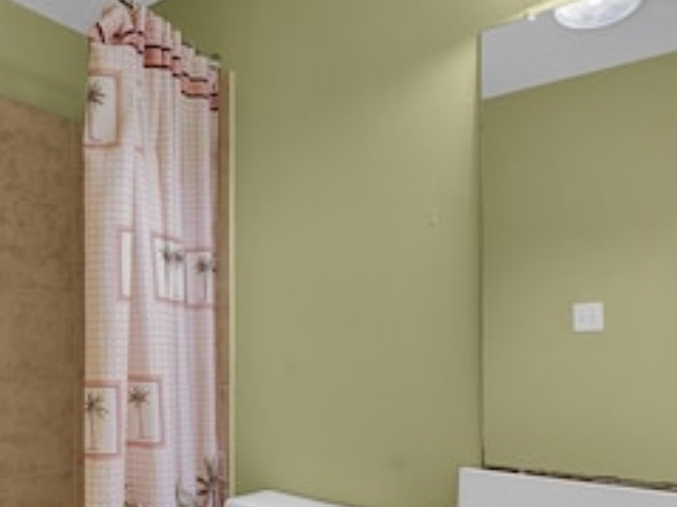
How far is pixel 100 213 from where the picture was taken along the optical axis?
175 centimetres

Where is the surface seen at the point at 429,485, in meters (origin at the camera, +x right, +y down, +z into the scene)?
(0.23, 0.61, 1.59)

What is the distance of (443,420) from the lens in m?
1.60

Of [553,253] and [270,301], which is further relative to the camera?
[270,301]

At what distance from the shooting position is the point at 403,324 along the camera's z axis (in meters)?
1.71

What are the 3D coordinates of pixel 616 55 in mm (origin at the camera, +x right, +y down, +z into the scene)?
(582, -392, 1452)

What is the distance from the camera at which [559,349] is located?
56.0 inches

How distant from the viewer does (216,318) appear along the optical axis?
6.84ft

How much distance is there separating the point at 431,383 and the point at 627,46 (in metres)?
0.86

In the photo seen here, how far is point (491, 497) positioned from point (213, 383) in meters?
0.95

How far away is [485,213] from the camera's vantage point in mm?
1585

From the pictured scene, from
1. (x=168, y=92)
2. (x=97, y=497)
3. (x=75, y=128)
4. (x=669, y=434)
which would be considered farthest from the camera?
(x=75, y=128)

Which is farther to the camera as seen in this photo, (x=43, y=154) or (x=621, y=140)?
(x=43, y=154)

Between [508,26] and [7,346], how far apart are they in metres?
1.78

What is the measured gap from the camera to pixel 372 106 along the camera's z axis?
6.08ft

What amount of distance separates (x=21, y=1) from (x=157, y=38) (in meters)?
0.70

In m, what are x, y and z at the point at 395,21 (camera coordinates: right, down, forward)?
(0.15, -0.58, 1.84)

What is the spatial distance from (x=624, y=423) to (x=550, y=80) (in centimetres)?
77

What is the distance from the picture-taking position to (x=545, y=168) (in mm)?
1509

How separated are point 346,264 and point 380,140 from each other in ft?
1.14

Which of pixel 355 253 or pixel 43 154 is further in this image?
pixel 43 154

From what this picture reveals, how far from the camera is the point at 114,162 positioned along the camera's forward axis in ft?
5.81

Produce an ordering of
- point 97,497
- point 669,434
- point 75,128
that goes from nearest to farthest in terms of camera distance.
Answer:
point 669,434 → point 97,497 → point 75,128
